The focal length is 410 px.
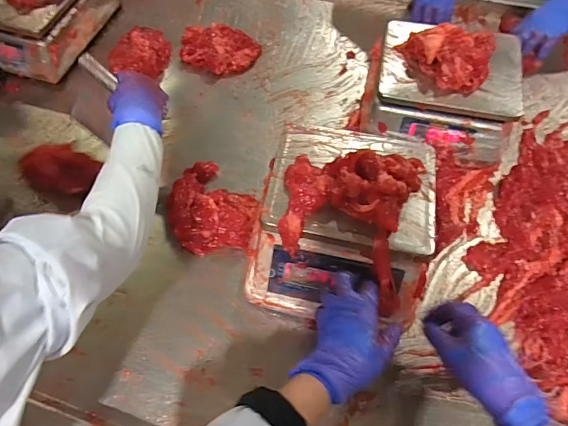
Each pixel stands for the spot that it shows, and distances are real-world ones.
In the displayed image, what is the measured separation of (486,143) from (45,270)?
66.1cm

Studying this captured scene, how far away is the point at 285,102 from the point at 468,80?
323 mm

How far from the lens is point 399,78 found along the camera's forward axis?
672 millimetres

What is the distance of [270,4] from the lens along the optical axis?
936 mm

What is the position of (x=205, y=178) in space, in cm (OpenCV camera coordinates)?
(-13.6, -6.0, 70.5)

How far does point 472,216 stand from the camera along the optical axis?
0.689m

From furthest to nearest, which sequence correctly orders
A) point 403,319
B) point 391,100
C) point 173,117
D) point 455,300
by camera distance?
point 173,117, point 391,100, point 455,300, point 403,319

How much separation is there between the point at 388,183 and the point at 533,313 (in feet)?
1.017

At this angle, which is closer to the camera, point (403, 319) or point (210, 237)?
point (403, 319)

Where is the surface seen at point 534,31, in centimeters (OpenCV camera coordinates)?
(46.8, -34.1, 80.0)

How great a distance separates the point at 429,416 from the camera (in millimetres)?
534

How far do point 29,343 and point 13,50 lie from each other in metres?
0.705

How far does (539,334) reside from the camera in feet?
1.908

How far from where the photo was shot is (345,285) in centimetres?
49.6

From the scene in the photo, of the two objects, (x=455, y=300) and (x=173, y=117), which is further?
(x=173, y=117)

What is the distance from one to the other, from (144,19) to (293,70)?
14.96 inches

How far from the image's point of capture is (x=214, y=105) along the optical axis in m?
0.797

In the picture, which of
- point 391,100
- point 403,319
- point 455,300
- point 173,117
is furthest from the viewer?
point 173,117

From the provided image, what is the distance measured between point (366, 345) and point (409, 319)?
13.2 centimetres

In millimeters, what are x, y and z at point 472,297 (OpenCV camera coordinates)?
(273, 123, 618)

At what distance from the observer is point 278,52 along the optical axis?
87.0 cm

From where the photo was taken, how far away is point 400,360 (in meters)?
0.568
